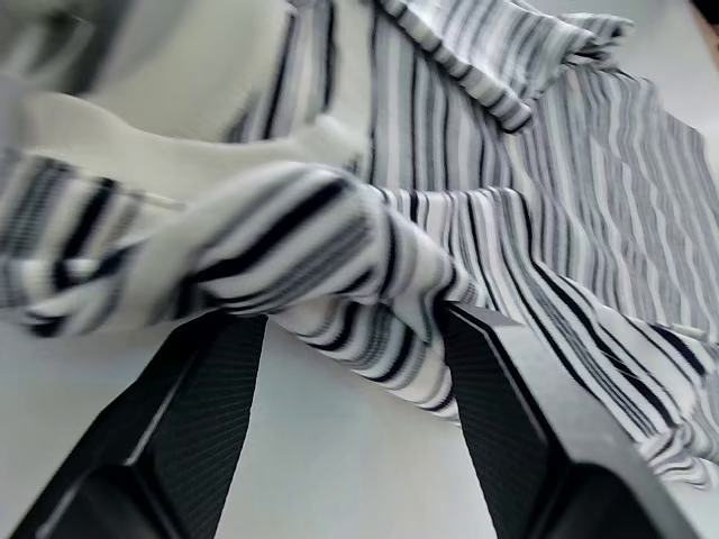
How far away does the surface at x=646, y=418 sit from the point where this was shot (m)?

0.13 meters

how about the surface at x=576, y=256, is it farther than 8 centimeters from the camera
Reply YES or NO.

YES

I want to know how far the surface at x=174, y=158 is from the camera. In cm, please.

9 centimeters

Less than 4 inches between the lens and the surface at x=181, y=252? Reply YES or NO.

YES

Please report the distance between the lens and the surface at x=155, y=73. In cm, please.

9 centimeters

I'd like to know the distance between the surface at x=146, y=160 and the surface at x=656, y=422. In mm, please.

194 millimeters

